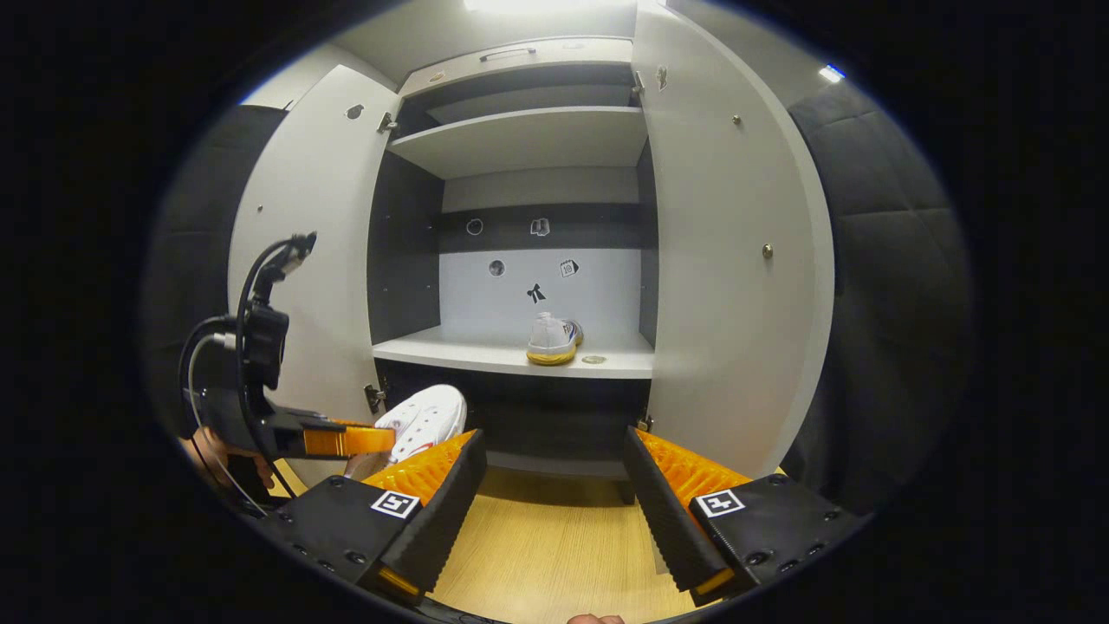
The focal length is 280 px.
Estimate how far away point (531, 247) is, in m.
0.611
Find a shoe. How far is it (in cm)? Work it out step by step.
Position in the image: (556, 339)
Endpoints: (531, 334), (575, 348)
Apparent size = sqrt((575 - 531)^2 + (348 - 334)^2) = 46 px
Actual size ≈ 6.3 cm
Distance from the camera = focal length * actual size / apparent size = 280 * 6.3 / 46 = 38.3 cm
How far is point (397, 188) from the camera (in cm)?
43.1
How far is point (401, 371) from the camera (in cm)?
49.1
